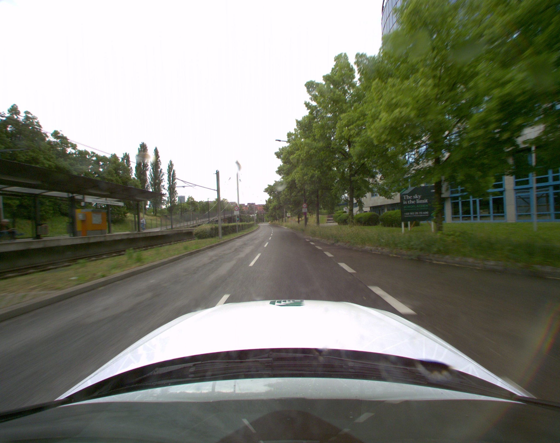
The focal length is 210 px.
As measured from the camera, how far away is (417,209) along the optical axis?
18230mm

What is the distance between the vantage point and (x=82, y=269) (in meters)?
6.95

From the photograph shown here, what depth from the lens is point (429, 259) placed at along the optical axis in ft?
26.9

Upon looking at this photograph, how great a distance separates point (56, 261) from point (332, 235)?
51.3ft

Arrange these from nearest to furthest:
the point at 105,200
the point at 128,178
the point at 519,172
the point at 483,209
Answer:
the point at 519,172, the point at 105,200, the point at 483,209, the point at 128,178

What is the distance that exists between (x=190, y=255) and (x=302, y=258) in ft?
17.7

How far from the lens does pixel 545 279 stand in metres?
5.35

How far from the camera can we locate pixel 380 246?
35.7ft

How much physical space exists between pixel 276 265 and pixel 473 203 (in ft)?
88.0

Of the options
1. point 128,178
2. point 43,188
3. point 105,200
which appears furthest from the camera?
point 128,178

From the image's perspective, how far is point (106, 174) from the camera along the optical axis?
147 ft

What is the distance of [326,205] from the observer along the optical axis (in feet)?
101

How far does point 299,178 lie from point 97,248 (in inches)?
527

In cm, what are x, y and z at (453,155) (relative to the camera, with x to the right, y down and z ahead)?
(626, -235, 774)

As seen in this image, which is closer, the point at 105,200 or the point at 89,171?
the point at 105,200

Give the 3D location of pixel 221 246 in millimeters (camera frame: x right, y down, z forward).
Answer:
(-4208, 1727, 14068)

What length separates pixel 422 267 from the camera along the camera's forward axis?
7.07 m

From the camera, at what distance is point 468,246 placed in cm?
739

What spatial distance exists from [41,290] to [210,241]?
36.1 feet

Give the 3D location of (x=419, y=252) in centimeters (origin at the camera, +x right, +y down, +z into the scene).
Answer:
(537, 125, 829)

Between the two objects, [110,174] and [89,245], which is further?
[110,174]

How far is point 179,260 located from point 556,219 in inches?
1145

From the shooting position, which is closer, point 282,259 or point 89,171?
point 282,259
